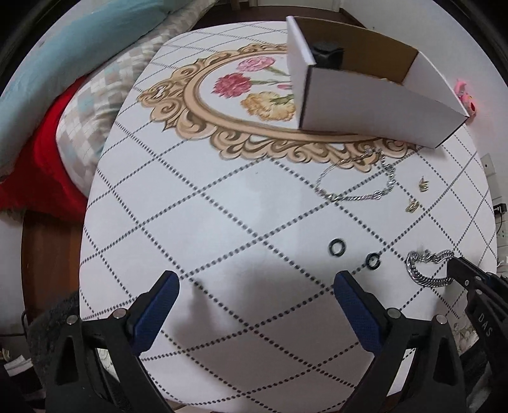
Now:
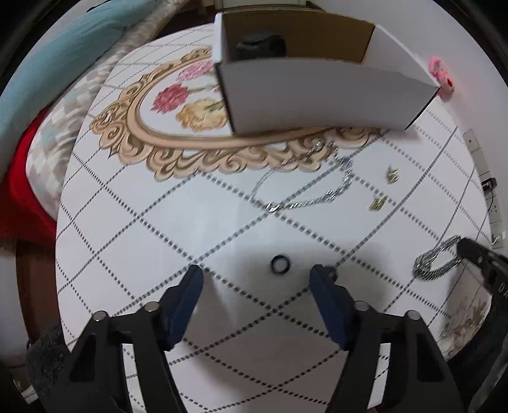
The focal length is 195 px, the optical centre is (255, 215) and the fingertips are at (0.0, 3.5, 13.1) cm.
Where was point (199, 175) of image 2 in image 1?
[267, 159]
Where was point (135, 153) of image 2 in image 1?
[196, 130]
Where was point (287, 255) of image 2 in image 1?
[343, 240]
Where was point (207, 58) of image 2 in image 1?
[266, 54]
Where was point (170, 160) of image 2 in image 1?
[236, 141]
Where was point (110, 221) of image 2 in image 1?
[162, 192]
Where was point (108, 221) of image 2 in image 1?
[160, 192]
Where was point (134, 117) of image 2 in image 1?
[193, 96]
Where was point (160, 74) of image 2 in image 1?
[218, 61]
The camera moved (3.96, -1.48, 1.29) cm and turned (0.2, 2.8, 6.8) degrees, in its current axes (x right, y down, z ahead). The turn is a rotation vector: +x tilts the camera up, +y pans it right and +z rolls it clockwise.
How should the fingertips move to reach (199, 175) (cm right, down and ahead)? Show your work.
Match in image 1: (267, 159)
Lens distortion: small
With the camera's turn undone = (267, 159) rotated by (-0.2, -2.8, -6.8) degrees = (251, 159)
Shift in x = 251 - 199 = 52 px
Pixels from centre = 251 - 255 = -4 px
Depth = (focal length · move right - pixels from centre · move ahead) / shift = (195 · 3.96 - (-4) · 1.29) / 52 = (772.2 - (-5.16)) / 52 = 777.36 / 52 = 14.9 cm
Right of the camera ≈ -4.5 cm
Down from the camera ≈ -3.2 cm
Offset = (right, down, depth) - fingertips = (-4.5, -3.2, 14.9) - (0.0, 3.5, 13.1) = (-4.5, -6.7, 1.8) cm
Is that point where the fingertips would close? no
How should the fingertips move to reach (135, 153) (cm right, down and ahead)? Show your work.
Match in image 1: (196, 130)
Lens distortion: too large to triangulate
Estimated depth ≈ 15.2 cm
Right of the camera ≈ -11.3 cm
Down from the camera ≈ -5.9 cm
Offset = (right, down, depth) - fingertips = (-11.3, -5.9, 15.2) - (0.0, 3.5, 13.1) = (-11.3, -9.4, 2.1) cm
Is that point where the fingertips would close? no
